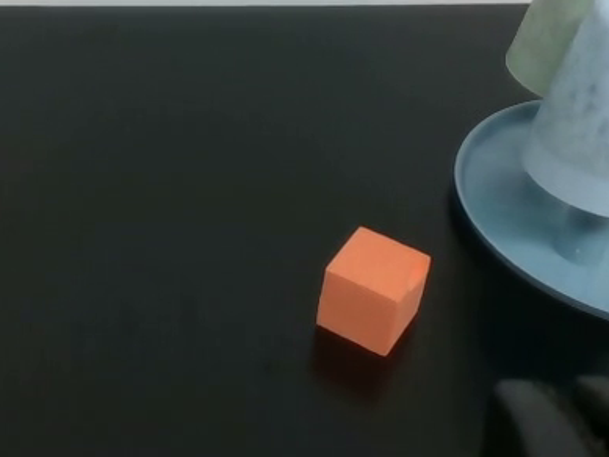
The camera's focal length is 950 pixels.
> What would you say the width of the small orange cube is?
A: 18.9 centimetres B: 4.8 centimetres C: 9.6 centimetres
B
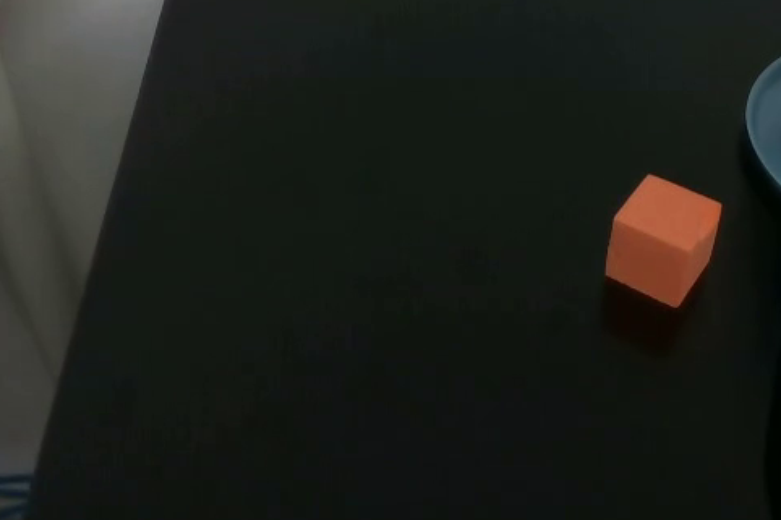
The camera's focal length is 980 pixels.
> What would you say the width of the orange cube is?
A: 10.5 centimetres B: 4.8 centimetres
B
